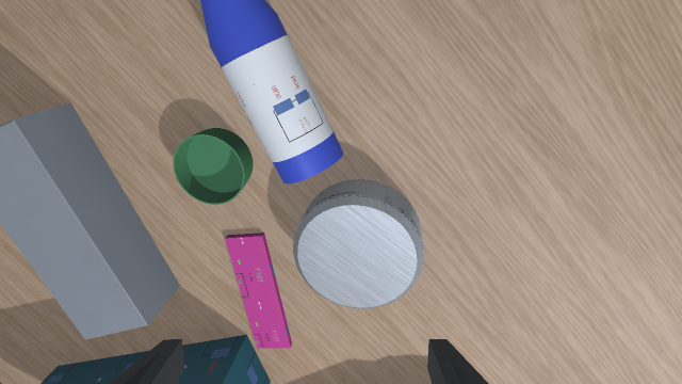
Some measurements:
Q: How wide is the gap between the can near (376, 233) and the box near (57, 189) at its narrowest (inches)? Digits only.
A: 4.6
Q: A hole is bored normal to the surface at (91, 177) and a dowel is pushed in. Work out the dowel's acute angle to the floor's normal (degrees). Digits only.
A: 90
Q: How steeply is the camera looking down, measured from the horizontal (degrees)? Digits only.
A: 65
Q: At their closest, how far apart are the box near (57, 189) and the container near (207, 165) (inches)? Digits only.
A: 2.4
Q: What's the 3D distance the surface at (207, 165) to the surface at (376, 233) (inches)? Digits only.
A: 5.0
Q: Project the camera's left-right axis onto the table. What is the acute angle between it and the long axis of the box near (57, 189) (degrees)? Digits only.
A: 69
